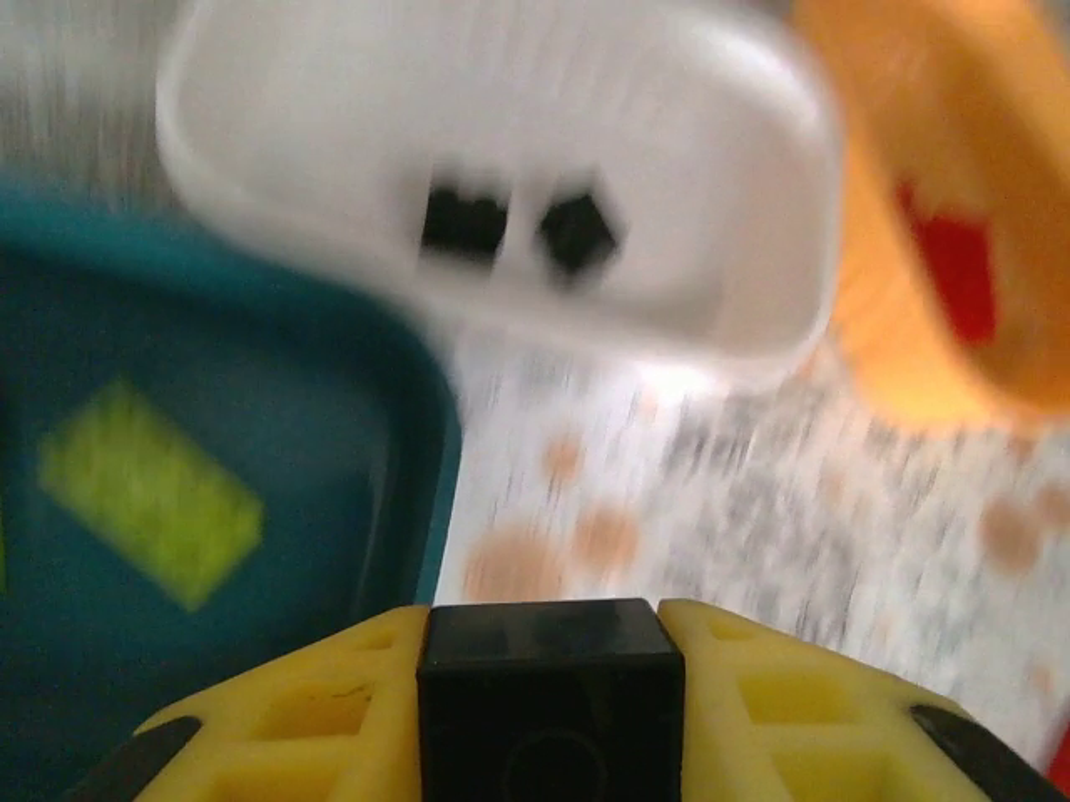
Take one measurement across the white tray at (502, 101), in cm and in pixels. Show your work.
True size: about 24.0 cm
Opposite edges: (181, 196), (840, 196)
Apparent size = 840 - 181 = 659 px
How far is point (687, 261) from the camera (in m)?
0.31
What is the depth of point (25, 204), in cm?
17.9
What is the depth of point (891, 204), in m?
0.27
